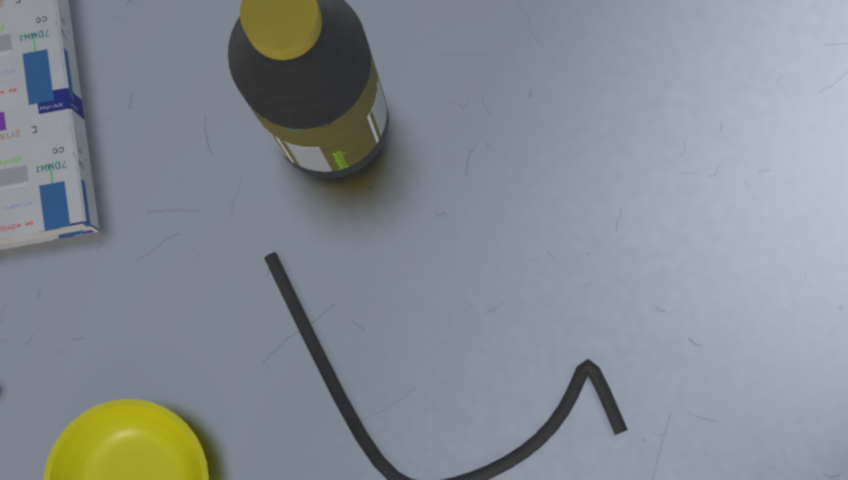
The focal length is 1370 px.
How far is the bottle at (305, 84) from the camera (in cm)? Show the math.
Actual size: about 5.7 cm
Endpoints: (247, 102), (374, 63)
Size in the image = sqrt((374 - 247)^2 + (102 - 63)^2) = 133 px
Depth = focal length * actual size / size in the image = 1370 * 5.7 / 133 = 58.7 cm
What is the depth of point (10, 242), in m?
0.675
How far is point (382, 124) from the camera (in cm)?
65.3
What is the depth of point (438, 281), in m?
0.662
